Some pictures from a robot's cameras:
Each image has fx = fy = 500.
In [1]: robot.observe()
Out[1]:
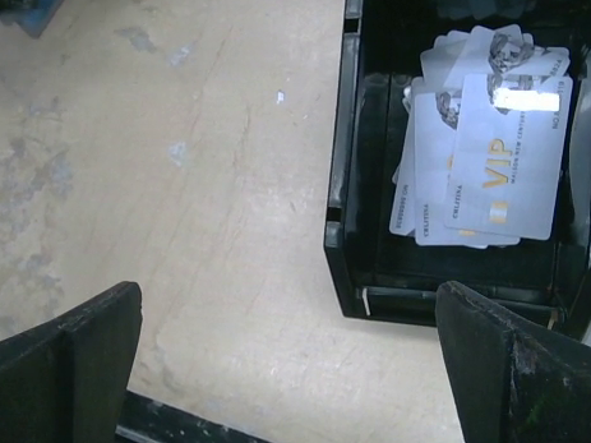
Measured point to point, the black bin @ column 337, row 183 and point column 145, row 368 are 22.1 centimetres apart.
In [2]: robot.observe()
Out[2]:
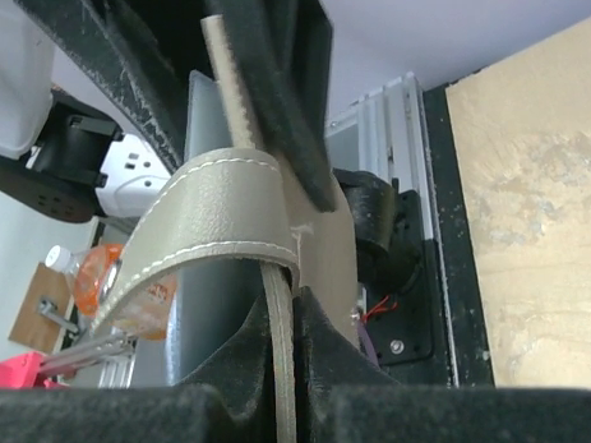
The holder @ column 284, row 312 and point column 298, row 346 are 1.4 centimetres apart.
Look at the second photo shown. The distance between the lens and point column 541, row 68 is 56.3 centimetres.
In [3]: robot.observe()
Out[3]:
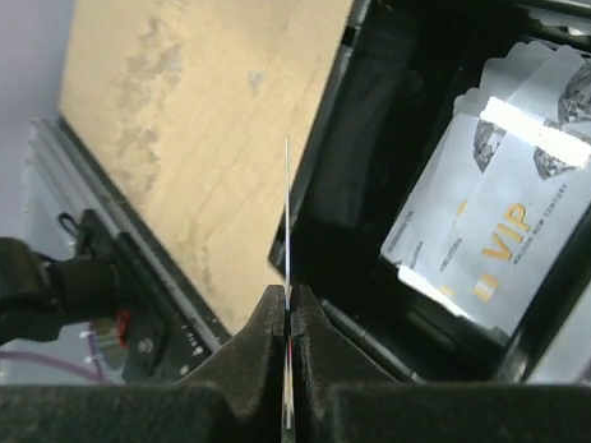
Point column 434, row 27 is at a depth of 20.8 centimetres.
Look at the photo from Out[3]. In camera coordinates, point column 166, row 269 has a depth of 46.1 centimetres.
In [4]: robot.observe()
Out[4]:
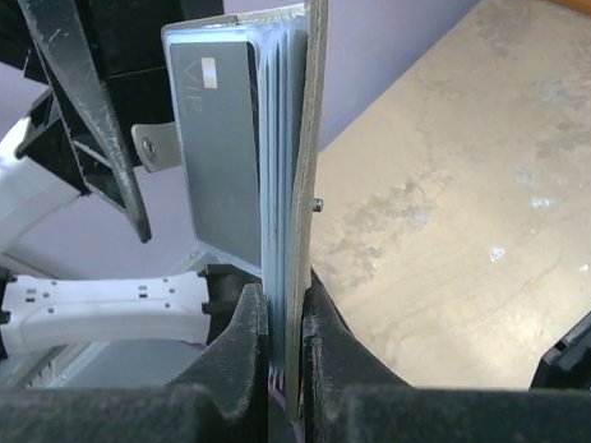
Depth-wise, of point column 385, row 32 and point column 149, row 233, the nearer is point column 149, row 233.
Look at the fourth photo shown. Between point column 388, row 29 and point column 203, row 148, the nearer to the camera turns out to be point column 203, row 148.
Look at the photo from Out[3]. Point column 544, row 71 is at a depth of 20.5 centimetres.
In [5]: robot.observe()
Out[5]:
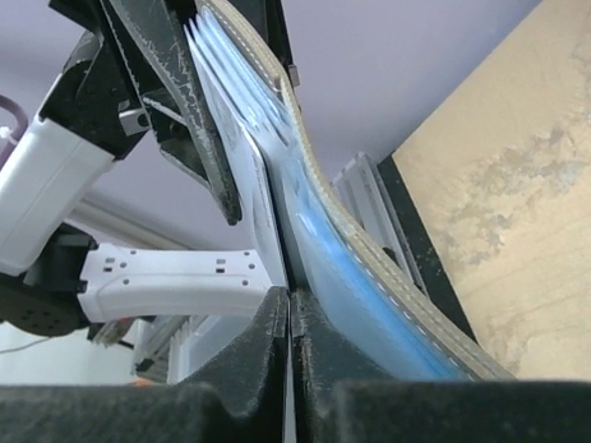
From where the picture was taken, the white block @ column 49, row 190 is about 35.4 centimetres away.
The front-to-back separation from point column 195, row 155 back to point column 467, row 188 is 36.6 centimetres.
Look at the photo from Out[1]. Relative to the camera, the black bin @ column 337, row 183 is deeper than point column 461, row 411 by 10.9 centimetres.
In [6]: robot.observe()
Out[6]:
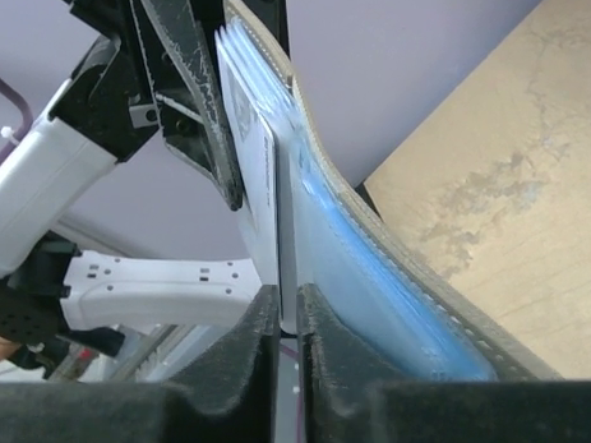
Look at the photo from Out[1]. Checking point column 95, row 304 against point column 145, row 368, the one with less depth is point column 95, row 304.
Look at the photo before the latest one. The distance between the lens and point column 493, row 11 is 61.4 centimetres.
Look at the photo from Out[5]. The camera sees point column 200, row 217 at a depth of 78.9 centimetres.
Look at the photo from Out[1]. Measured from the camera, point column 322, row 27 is 32.7 centimetres away.
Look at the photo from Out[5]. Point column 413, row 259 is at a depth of 58.2 centimetres.
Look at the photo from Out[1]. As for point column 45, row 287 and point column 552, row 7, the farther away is point column 45, row 287.
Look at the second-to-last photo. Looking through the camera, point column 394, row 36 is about 62.7 centimetres away.
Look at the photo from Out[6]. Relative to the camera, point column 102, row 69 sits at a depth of 30.2 centimetres.
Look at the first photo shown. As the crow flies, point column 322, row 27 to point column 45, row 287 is 29.1 centimetres.
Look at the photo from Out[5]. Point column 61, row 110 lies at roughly 30.0 centimetres from the camera.
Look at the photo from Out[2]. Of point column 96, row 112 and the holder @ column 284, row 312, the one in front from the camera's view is the holder @ column 284, row 312.
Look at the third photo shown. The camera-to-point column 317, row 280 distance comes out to 25.0 centimetres.
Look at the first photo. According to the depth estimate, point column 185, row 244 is 35.5 centimetres from the camera.
